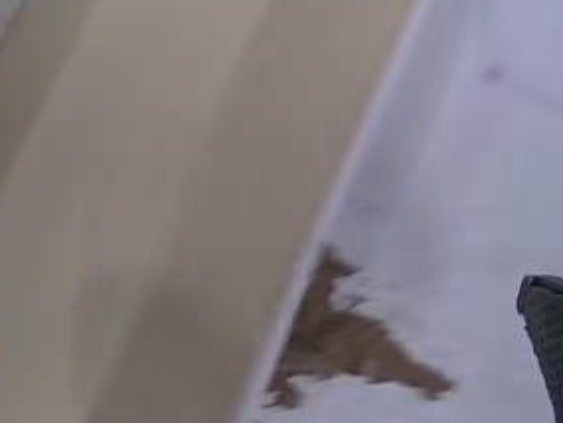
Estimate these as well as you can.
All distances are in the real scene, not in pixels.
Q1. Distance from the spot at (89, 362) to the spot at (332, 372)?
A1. 4.5 centimetres

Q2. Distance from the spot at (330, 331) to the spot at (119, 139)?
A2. 5.3 centimetres

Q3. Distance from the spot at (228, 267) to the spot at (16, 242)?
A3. 3.9 centimetres

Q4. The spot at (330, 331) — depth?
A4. 14.5 centimetres

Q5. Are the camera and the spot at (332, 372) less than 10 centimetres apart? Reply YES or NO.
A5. NO

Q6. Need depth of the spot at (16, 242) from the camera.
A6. 13.5 centimetres

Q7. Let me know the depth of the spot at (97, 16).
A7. 14.4 centimetres

